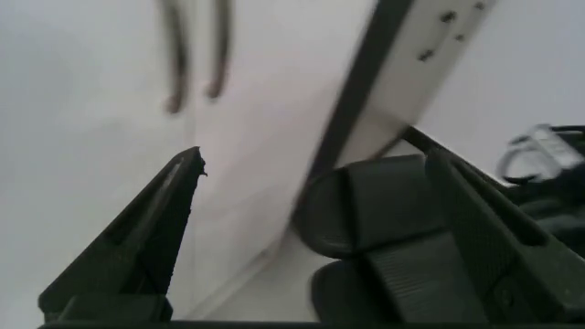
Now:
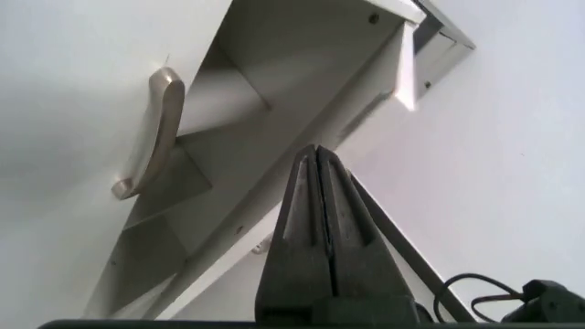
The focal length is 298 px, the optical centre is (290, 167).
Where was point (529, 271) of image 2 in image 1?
out of view
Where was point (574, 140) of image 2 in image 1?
out of view
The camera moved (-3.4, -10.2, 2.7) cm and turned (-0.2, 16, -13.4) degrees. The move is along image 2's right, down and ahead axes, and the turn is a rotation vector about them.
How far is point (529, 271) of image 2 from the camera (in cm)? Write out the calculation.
Match in image 1: out of view, so can't triangulate
Depth by eye: about 80.9 cm
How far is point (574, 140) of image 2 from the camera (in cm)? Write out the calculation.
Match in image 1: out of view, so can't triangulate
Depth by eye: about 68.5 cm
